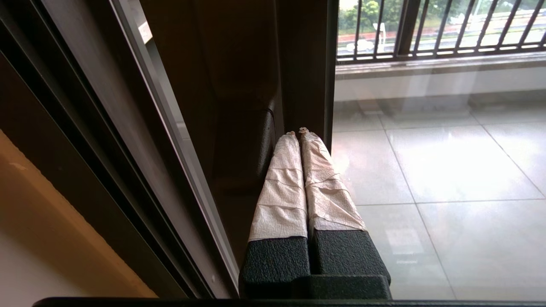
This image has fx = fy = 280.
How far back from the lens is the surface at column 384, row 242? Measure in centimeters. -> Around 124.7 cm
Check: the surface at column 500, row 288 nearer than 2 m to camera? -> Yes
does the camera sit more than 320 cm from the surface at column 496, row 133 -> No
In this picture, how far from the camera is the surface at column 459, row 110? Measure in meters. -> Around 1.900 m
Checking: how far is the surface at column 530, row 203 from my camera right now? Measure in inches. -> Around 54.0 in
